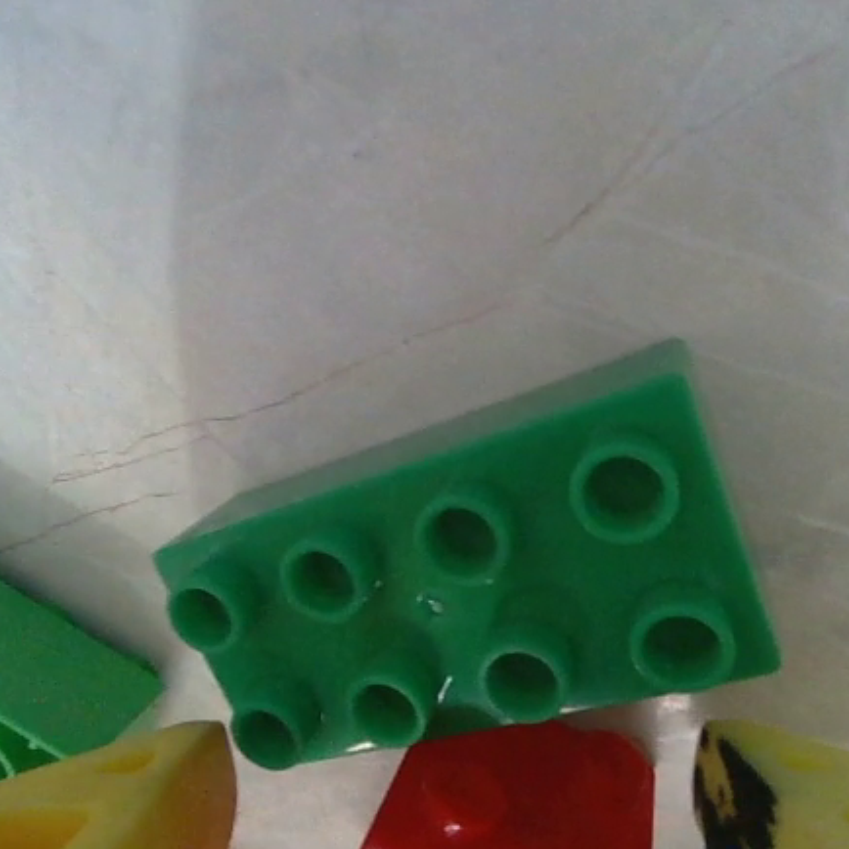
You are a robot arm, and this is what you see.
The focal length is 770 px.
Would a straight-line move of 0.063 meters from the gripper's fingertips be too short to reach the green brick near [531, 558]? no
In the image, is the green brick near [531, 558] up or down from the red lego near [509, 832]? up
